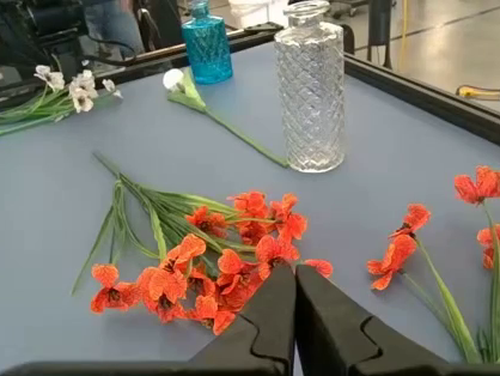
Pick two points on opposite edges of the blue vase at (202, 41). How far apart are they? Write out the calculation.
Actual size ≈ 5.9 cm
Opposite edges: (187, 46), (226, 36)
Apparent size = √((226 − 187)² + (46 − 36)²) = 40 px
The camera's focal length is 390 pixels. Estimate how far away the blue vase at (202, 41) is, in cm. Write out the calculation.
Distance from the camera = focal length × actual size ÷ apparent size = 390 × 5.9 ÷ 40 = 57.5 cm
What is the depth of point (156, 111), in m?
0.492
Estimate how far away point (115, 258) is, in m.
0.285
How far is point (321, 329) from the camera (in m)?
0.074
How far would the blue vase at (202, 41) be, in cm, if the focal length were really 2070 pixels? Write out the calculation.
Distance from the camera = focal length × actual size ÷ apparent size = 2070 × 5.9 ÷ 40 = 305.3 cm
